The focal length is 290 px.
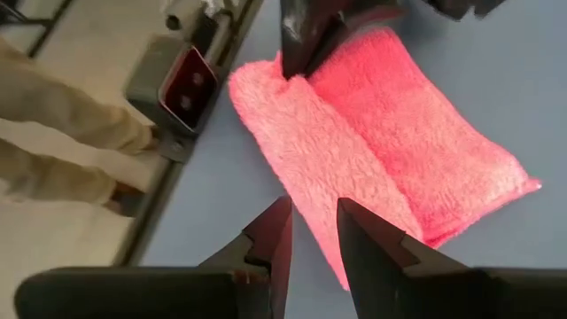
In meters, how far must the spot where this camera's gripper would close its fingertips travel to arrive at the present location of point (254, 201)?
0.08

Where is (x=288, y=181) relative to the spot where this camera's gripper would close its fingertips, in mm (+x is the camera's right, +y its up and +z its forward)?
(-8, 7, 56)

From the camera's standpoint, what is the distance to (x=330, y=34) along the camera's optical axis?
0.17 meters

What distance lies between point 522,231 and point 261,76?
0.589 ft

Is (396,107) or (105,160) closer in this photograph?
(396,107)

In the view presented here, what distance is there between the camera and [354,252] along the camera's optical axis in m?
0.08

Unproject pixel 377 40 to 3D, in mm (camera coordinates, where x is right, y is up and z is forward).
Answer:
(67, 87, 206)

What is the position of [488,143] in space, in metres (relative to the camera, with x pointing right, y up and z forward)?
(0.122, 0.010, 0.170)

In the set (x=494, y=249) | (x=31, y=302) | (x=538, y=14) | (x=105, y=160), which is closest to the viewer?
(x=31, y=302)

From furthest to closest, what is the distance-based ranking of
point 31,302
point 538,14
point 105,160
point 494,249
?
point 105,160, point 538,14, point 494,249, point 31,302

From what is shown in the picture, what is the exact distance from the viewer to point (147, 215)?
0.633 feet

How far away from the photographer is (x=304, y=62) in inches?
7.25

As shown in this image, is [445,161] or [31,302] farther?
[445,161]

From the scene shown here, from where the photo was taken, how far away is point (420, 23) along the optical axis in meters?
0.22

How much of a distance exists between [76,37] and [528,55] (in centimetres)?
151.9

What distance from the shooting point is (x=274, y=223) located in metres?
0.08

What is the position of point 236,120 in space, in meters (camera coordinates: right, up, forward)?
(-0.035, 0.029, 0.209)

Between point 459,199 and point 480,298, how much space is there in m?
0.14

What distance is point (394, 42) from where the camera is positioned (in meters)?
0.20

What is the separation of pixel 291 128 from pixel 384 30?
0.348 feet

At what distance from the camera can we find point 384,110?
0.632 feet

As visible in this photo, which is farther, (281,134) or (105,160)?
(105,160)

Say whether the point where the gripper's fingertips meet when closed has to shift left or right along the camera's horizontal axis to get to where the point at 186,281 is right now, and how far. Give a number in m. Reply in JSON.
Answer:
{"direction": "left", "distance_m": 0.022}

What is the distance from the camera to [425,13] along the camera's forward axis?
0.22 m

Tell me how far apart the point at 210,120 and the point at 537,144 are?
0.21 meters

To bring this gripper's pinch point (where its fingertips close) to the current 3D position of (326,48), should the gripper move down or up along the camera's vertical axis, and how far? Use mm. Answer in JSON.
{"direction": "up", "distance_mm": 88}

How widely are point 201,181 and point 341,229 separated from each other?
0.13 m
